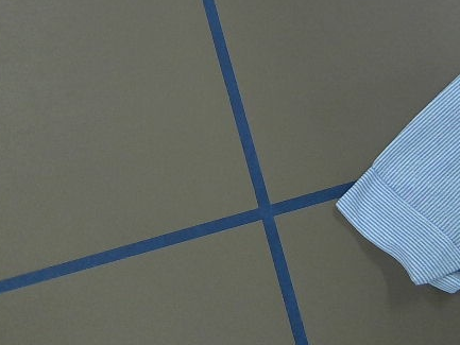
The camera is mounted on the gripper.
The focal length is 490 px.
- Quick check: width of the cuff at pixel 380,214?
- Measured across, the cuff at pixel 380,214 comes to 41 mm.
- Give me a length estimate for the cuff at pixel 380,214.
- The real-world length of the cuff at pixel 380,214 comes to approximately 96 mm.
